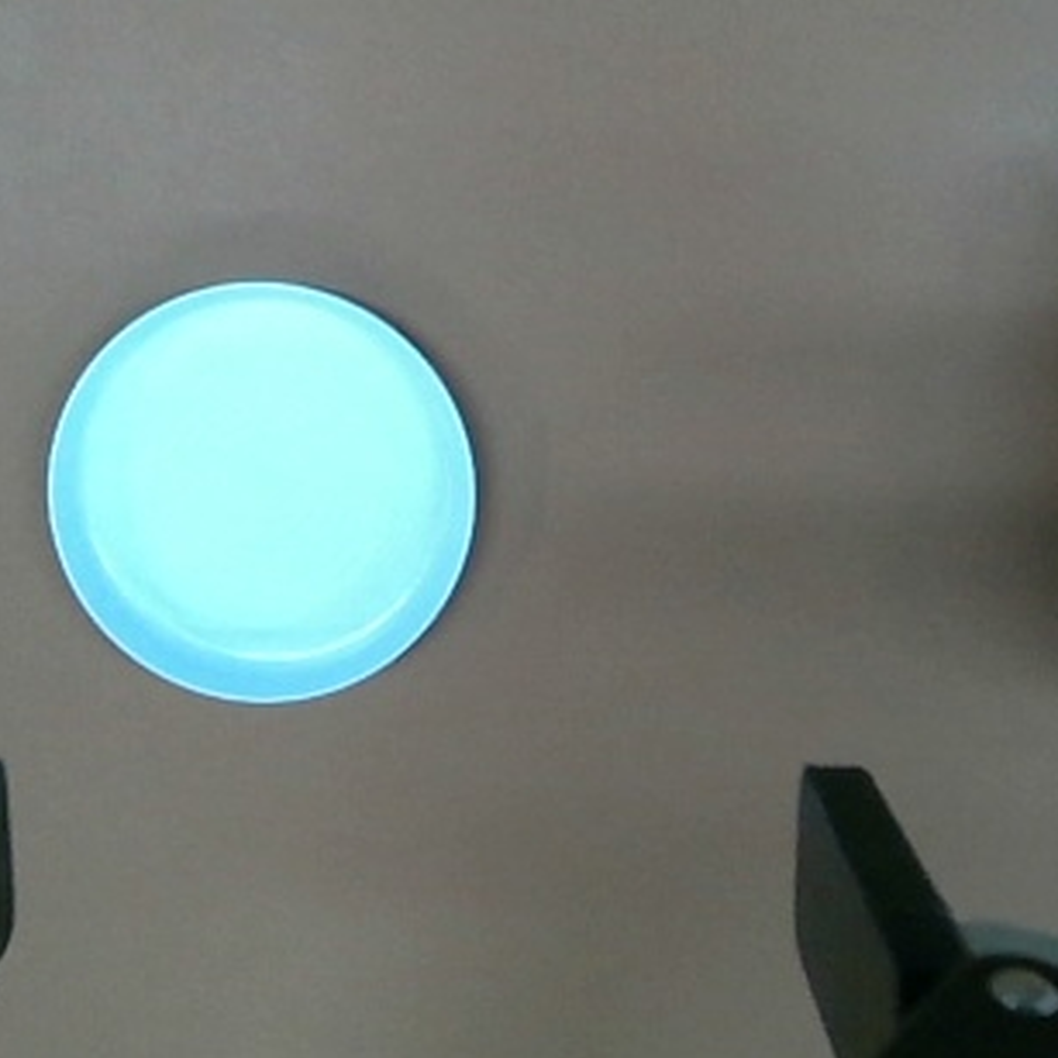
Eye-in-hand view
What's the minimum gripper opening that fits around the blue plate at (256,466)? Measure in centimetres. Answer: Around 18.7 cm, I'd say.
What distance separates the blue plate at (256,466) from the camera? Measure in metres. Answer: Approximately 0.596 m.
